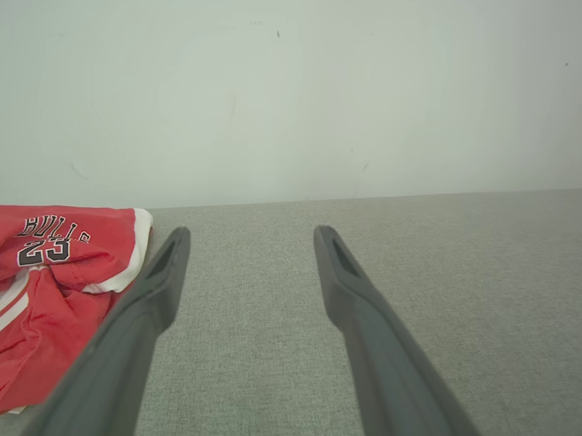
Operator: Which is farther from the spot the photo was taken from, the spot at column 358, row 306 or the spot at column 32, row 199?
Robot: spot at column 32, row 199
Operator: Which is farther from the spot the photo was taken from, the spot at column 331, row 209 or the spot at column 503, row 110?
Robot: spot at column 503, row 110
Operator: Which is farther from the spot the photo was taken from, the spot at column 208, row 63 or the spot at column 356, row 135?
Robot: spot at column 356, row 135
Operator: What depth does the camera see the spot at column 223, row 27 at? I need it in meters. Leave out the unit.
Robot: 0.514
